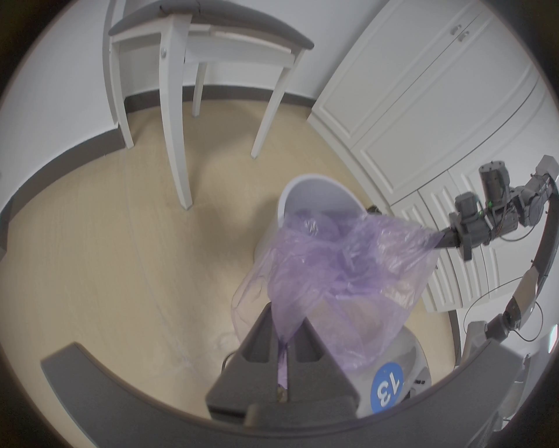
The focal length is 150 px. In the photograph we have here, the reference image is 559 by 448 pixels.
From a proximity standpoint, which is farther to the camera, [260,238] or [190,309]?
[260,238]

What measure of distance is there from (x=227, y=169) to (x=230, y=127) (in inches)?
11.00

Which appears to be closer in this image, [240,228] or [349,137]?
[240,228]

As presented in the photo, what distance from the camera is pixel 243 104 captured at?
74.1cm

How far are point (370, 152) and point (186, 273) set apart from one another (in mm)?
976

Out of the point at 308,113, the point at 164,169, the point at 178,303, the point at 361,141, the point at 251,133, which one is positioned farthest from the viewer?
the point at 308,113

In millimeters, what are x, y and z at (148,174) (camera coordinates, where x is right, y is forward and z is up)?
(-417, 376, 160)

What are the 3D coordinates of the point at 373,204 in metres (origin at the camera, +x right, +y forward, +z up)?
(0.571, 0.817, 0.126)

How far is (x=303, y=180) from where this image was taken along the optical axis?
0.26 m

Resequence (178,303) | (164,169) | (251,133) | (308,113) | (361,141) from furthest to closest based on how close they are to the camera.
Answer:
1. (308,113)
2. (361,141)
3. (251,133)
4. (164,169)
5. (178,303)

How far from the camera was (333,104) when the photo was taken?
730mm

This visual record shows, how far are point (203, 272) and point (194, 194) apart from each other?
234mm

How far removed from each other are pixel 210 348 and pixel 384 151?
1.05m

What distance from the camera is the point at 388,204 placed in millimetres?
737

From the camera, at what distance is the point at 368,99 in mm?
576

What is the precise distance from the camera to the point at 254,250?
16.68 inches

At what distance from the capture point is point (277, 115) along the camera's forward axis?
0.82 metres

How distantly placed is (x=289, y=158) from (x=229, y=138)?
0.28 m

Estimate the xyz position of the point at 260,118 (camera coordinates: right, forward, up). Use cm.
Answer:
(-10.1, 73.2, 59.2)

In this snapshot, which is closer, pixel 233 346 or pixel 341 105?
pixel 233 346

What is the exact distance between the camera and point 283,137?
0.72 metres

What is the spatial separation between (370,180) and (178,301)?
1.01 m

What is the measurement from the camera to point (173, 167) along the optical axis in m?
0.26
